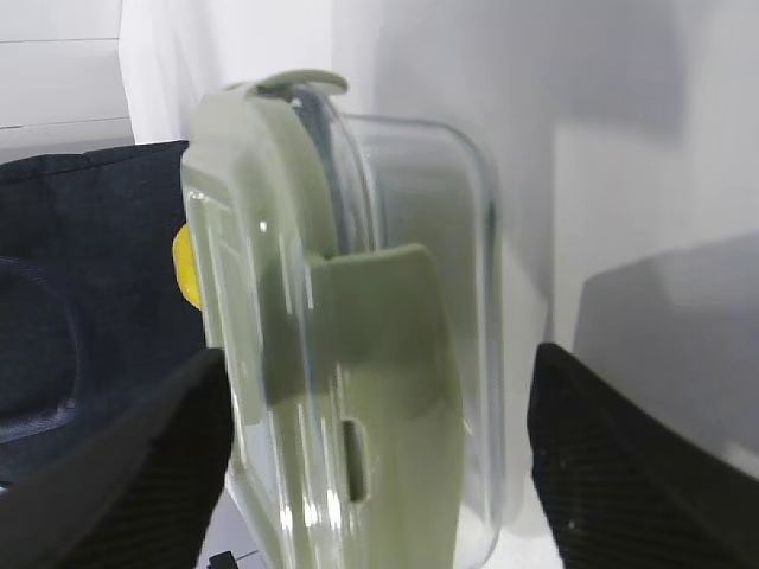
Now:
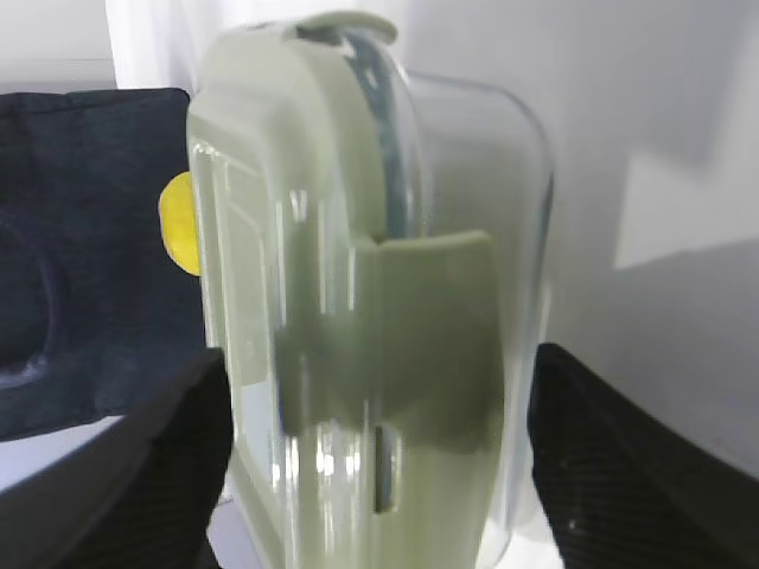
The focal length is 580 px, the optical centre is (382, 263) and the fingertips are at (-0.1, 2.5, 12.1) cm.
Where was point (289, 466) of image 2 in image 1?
[278, 468]
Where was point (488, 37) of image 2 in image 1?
[435, 81]
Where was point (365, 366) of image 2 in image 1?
[327, 369]
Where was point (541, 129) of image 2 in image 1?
[479, 156]
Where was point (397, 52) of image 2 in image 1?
[365, 99]
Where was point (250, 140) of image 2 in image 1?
[225, 184]
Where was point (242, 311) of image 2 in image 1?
[237, 338]
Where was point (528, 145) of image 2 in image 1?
[467, 170]
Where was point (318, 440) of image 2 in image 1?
[297, 440]
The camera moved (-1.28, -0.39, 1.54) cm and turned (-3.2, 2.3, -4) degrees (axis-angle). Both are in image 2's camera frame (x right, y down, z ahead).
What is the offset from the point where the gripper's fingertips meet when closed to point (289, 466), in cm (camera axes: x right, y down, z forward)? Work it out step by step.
Same point in image 1: (278, 468)
Lens distortion: small
Corrected for the turn = (278, 468) rotated by (3.2, -2.3, 4) degrees = (243, 425)
Disparity in x = 243 − 289 = -46 px
Pixels from centre = 243 − 382 = -139 px
Depth = (focal length × move right − pixels from centre × move ahead) / disparity = (580 × (-1.28) − (-139) × 1.54) / (-46) = (-742.4 − (-214.06)) / (-46) = -528.34 / (-46) = 11.5 cm
Right of the camera = (x − centre x) × depth / focal length = (289 − 382) × 11.5 / 580 = -1.8 cm
Down from the camera = (y − centre y) × depth / focal length = (466 − 263) × 11.5 / 580 = 4.0 cm
From the fingertips = (right, down, depth) − fingertips = (-1.8, 4.0, 11.5) − (-0.1, 2.5, 12.1) = (-1.7, 1.5, -0.6) cm
Between the fingers? maybe
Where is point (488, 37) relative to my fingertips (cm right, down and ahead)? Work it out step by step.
Same point in image 1: (435, 81)
Lens distortion: small
Corrected for the turn = (435, 81) rotated by (3.2, -2.3, 4) degrees = (426, 49)
Disparity in x = 426 − 488 = -62 px
Pixels from centre = 426 − 382 = 44 px
Depth = (focal length × move right − pixels from centre × move ahead) / disparity = (580 × (-1.28) − 44 × 1.54) / (-62) = (-742.4 − 67.76) / (-62) = -810.16 / (-62) = 13.1 cm
Right of the camera = (x − centre x) × depth / focal length = (488 − 382) × 13.1 / 580 = 2.4 cm
Down from the camera = (y − centre y) × depth / focal length = (37 − 263) × 13.1 / 580 = -5.1 cm
From the fingertips = (right, down, depth) − fingertips = (2.4, -5.1, 13.1) − (-0.1, 2.5, 12.1) = (2.5, -7.6, 1.0) cm
Between the fingers? no
